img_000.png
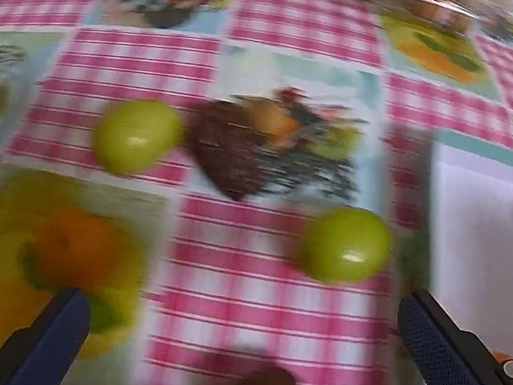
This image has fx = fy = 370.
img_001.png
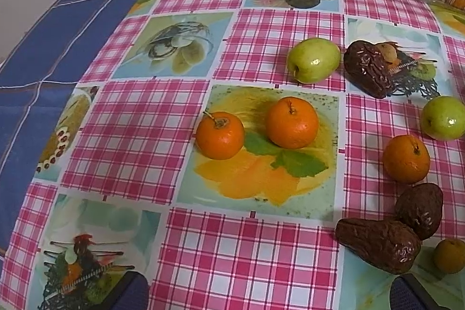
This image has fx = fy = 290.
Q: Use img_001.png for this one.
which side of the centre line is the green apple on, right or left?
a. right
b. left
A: a
